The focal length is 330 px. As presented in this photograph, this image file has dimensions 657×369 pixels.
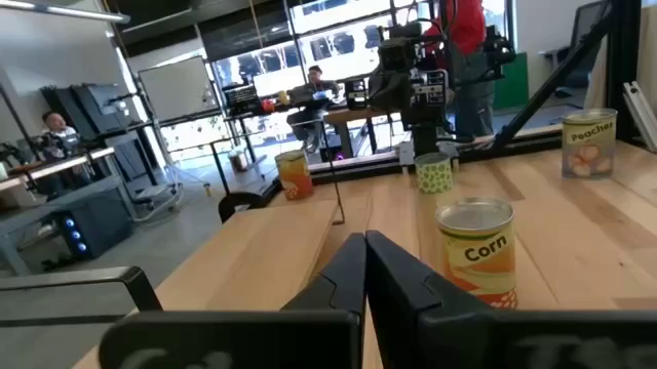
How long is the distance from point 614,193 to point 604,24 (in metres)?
0.332

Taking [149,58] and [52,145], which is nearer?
[52,145]

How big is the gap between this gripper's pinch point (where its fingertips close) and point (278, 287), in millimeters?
274

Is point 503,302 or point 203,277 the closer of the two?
point 503,302

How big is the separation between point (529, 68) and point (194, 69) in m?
3.730

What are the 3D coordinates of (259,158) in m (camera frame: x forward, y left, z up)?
(3.877, 0.846, 0.342)

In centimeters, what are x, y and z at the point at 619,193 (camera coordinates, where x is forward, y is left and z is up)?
(46.2, -40.4, -0.8)

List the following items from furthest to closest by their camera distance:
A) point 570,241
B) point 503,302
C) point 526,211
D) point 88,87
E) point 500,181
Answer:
point 88,87, point 500,181, point 526,211, point 570,241, point 503,302

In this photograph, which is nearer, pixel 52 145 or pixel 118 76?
pixel 52 145

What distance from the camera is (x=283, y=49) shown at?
157.49 inches

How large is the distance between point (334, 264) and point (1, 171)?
3.564 metres

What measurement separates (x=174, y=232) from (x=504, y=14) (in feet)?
13.449

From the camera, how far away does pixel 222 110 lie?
12.324 feet

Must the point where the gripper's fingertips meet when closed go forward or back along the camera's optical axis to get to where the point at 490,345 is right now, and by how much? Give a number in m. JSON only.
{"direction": "back", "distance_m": 0.072}

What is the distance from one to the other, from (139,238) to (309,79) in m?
2.349

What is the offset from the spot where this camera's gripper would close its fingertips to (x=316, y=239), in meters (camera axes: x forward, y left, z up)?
(0.336, 0.030, -0.050)

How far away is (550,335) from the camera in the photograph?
36mm

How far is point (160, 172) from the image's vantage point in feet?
13.221

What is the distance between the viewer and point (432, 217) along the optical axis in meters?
0.516

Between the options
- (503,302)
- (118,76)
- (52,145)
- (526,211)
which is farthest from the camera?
(118,76)

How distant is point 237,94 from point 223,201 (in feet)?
10.690

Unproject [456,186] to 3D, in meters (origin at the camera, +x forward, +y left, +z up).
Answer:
(0.608, -0.228, 0.003)

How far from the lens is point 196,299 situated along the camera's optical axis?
0.369 m

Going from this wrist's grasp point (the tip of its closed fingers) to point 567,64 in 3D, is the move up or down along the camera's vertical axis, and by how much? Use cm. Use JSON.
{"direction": "up", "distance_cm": 25.2}

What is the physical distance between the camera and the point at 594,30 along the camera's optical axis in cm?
59.2

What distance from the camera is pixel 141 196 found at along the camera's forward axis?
3.643 m

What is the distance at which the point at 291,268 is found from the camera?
391 millimetres
